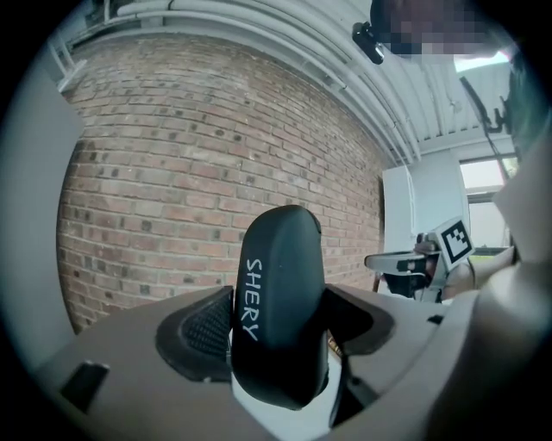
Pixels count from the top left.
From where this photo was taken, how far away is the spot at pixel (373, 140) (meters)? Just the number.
1.24
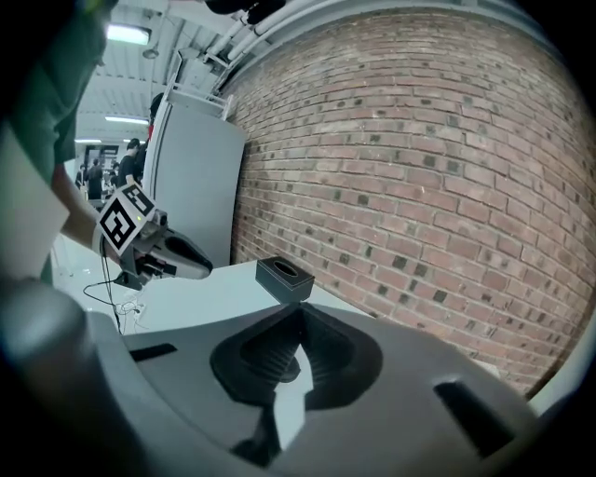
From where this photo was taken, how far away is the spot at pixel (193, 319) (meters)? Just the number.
0.31
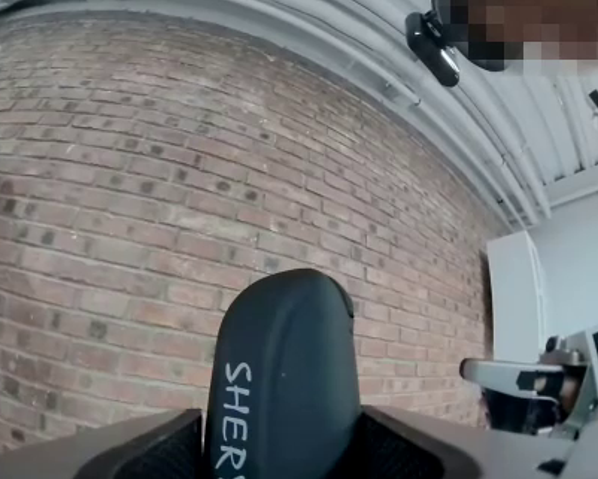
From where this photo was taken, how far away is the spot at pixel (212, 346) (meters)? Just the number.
0.43
